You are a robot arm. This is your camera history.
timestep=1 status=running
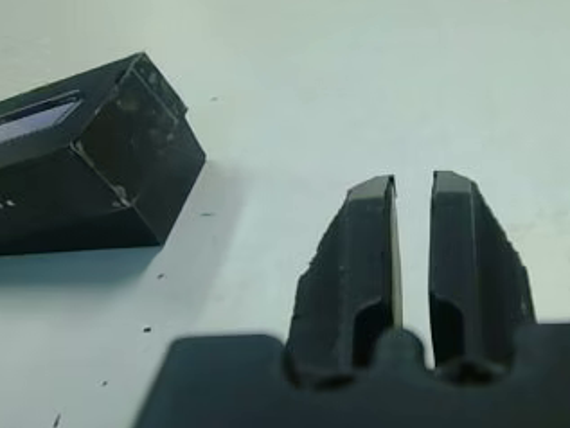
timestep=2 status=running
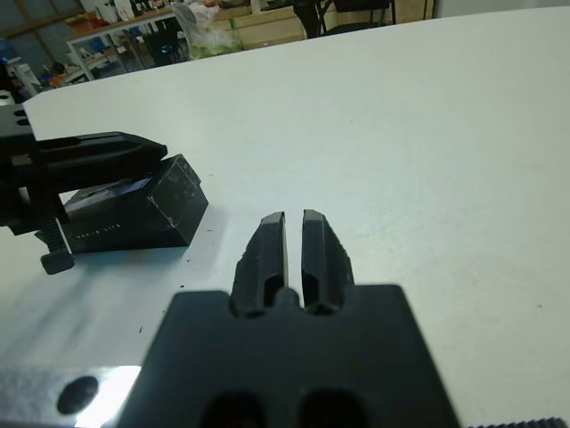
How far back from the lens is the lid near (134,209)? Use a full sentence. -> From the lens, the lid near (134,209) is about 171 mm away.
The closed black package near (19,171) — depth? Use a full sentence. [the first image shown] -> In camera coordinates, the closed black package near (19,171) has a depth of 185 mm.
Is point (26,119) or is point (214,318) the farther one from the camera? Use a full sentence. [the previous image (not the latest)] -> Of the two, point (26,119) and point (214,318), the farther is point (26,119).
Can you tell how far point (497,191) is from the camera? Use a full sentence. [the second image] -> The distance from the camera to point (497,191) is 177 mm.
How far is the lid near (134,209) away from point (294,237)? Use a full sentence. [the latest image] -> The distance of the lid near (134,209) from point (294,237) is about 105 mm.
